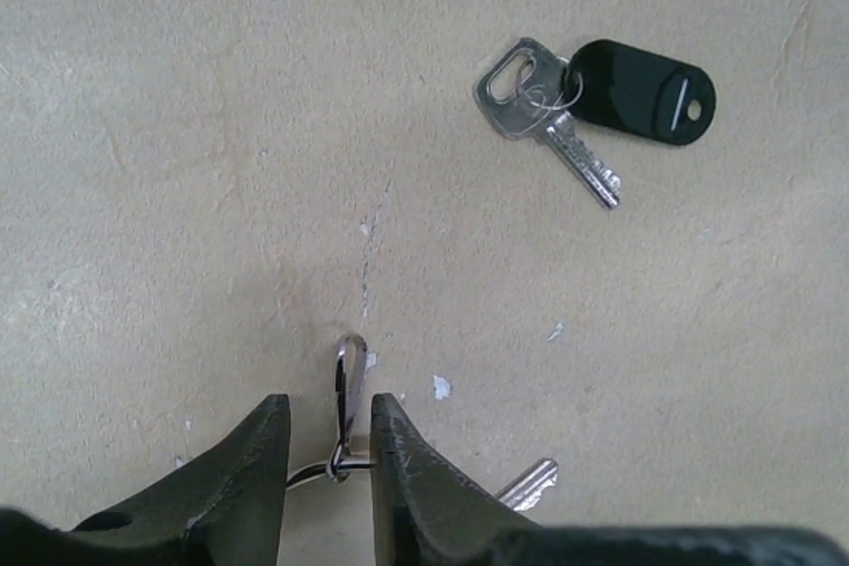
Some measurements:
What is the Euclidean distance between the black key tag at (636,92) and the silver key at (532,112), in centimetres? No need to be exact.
3

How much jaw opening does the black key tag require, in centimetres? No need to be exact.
2

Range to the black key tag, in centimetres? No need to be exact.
17

